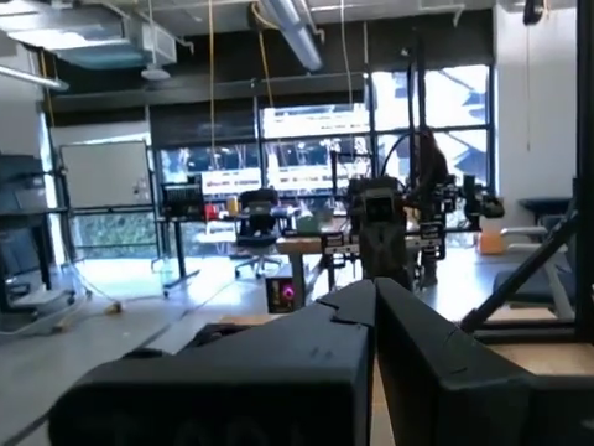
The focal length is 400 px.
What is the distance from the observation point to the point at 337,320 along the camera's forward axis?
0.078 meters

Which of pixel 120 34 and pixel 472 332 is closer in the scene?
pixel 472 332

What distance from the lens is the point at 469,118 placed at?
448.8 cm

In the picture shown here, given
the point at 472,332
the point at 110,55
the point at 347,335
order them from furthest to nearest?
the point at 110,55 > the point at 472,332 > the point at 347,335

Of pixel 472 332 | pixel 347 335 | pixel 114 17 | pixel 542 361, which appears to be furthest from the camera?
pixel 114 17

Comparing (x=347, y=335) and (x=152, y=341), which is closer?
(x=347, y=335)

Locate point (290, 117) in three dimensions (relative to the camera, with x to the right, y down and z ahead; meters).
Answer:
(-0.068, -1.244, 4.754)

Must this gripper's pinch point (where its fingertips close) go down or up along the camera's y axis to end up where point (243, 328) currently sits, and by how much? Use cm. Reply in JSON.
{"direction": "down", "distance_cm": 20.3}

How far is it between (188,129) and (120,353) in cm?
293.8

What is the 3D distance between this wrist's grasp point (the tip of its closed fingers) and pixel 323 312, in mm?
30

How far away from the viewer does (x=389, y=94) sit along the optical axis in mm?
4542

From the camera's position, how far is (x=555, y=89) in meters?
4.103

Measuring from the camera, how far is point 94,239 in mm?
5281

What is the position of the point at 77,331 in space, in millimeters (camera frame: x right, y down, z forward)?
(-1778, 883, 3414)

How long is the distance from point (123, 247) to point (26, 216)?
1.409 metres

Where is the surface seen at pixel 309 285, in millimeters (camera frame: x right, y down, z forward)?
(88, 393, 2523)

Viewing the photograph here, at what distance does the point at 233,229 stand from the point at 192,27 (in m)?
2.344

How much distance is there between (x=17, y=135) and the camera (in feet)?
16.046

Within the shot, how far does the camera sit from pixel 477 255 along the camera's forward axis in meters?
4.337

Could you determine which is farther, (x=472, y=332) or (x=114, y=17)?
(x=114, y=17)

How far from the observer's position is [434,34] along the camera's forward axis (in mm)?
4509

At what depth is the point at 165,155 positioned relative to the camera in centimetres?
509.3

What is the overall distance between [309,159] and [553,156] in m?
2.719

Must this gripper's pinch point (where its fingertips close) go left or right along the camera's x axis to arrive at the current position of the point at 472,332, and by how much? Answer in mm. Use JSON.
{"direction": "right", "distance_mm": 305}

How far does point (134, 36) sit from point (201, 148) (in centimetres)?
133.6

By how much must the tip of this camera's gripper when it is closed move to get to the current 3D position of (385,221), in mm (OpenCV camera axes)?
(115, -23, 492)

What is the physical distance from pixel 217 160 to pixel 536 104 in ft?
12.155
